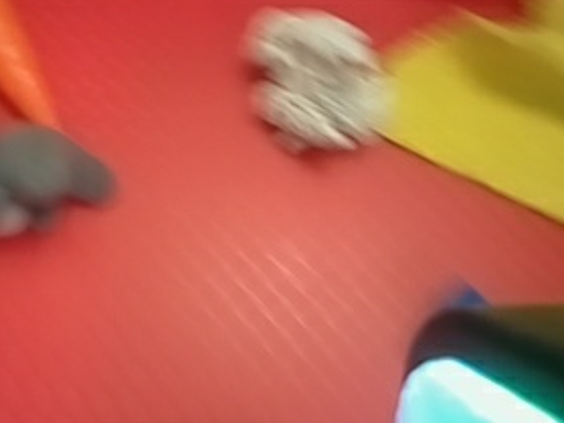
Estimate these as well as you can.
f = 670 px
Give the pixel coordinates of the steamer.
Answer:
Can't see any steamer
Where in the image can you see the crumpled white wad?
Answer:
(314, 77)
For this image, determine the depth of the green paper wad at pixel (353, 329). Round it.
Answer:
Not in the image
